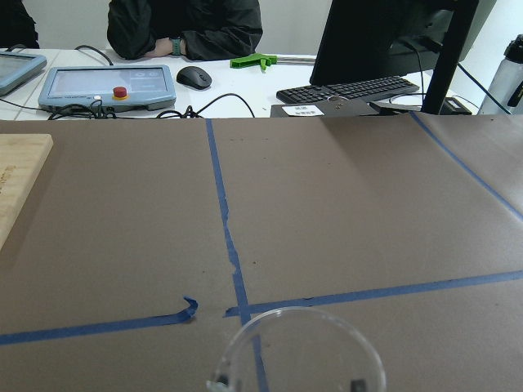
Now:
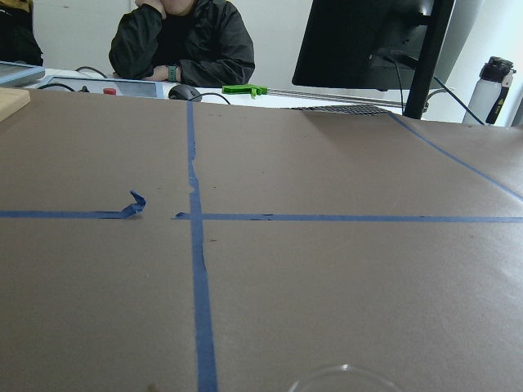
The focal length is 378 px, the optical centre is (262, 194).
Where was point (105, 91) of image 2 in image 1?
[116, 93]
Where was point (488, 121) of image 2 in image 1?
[509, 104]
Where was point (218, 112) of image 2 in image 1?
[239, 134]
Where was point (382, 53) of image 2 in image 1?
[404, 40]
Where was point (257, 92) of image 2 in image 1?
[267, 63]
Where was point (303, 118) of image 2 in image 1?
[323, 129]
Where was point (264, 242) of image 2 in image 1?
[310, 339]
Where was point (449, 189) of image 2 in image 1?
[474, 231]
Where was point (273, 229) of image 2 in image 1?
[316, 319]
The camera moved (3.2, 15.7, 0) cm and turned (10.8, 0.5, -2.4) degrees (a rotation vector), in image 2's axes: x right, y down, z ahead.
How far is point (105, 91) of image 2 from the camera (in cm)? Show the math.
In image 1: (116, 93)
Lens distortion: small
Without the rotation = (116, 93) rotated by (-10.8, -0.5, 2.4) degrees = (120, 160)
Parallax in y = 160 - 91 = 69 px
Pixels from centre = 160 - 194 = -34 px
Depth = (focal length · move down - pixels from centre · move ahead) / parallax = (378 · 15.7 - (-34) · 0) / 69 = (5934.6 - 0) / 69 = 5934.6 / 69 = 86.0 cm
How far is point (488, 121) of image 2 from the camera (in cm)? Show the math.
In image 1: (509, 104)
Lens distortion: small
Without the rotation = (509, 104) rotated by (-10.8, -0.5, 2.4) degrees = (501, 187)
Parallax in y = 187 - 121 = 66 px
Pixels from centre = 187 - 194 = -7 px
Depth = (focal length · move down - pixels from centre · move ahead) / parallax = (378 · 15.7 - (-7) · 0) / 66 = (5934.6 - 0) / 66 = 5934.6 / 66 = 89.9 cm
